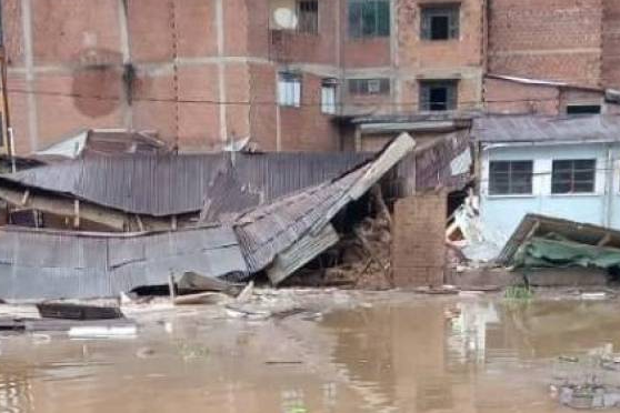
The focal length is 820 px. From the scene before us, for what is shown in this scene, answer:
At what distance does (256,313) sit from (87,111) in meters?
14.1

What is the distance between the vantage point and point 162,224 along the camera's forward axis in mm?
18398

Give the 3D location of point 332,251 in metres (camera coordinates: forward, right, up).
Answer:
(18.85, 0.51, -1.02)

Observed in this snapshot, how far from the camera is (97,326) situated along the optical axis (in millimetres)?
13421

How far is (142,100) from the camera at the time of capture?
26.5 meters

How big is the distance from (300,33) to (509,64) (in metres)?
8.26

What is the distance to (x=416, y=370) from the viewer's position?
11422 millimetres

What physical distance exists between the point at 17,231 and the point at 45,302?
6.77 ft

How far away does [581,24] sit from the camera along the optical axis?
2963 cm

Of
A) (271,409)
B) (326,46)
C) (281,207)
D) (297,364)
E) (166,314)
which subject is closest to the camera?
(271,409)

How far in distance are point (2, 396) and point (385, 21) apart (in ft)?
73.2

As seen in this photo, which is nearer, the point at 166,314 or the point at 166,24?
the point at 166,314

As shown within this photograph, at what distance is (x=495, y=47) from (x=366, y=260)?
14.9m

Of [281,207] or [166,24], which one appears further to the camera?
[166,24]

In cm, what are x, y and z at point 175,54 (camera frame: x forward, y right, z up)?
(2606, -434, 487)

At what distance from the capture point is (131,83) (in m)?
26.4

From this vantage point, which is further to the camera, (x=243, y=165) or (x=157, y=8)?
(x=157, y=8)

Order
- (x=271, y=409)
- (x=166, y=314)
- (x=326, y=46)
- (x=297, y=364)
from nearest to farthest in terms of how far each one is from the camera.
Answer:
(x=271, y=409)
(x=297, y=364)
(x=166, y=314)
(x=326, y=46)

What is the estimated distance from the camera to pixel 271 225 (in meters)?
17.3

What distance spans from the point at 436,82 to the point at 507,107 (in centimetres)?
262

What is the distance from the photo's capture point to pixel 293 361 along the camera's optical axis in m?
11.7

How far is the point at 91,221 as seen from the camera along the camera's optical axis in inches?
717

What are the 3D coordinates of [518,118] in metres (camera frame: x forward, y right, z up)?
(24.44, 6.12, 2.61)
